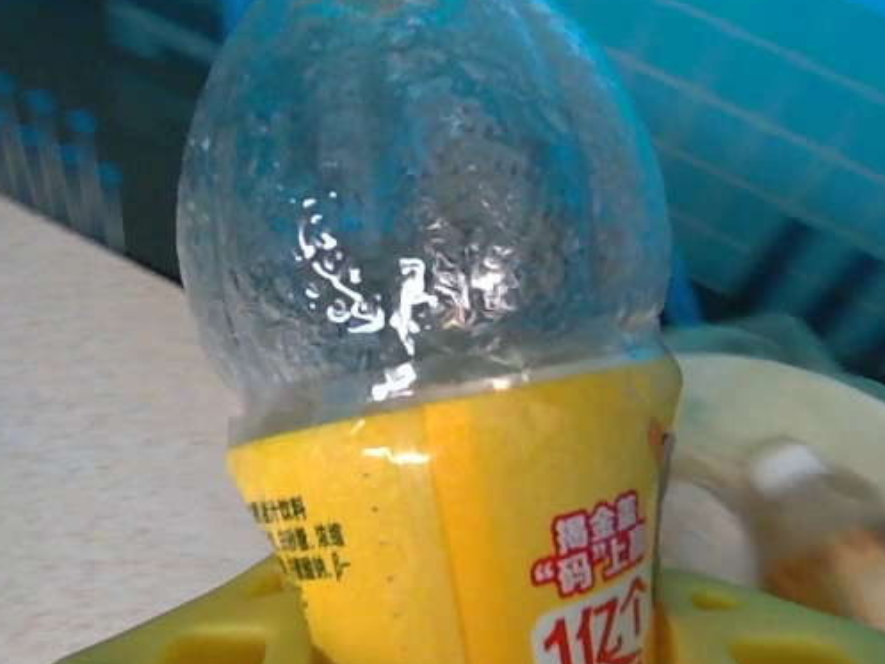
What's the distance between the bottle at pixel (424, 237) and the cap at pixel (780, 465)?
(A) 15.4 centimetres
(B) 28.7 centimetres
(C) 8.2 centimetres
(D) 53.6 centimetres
B
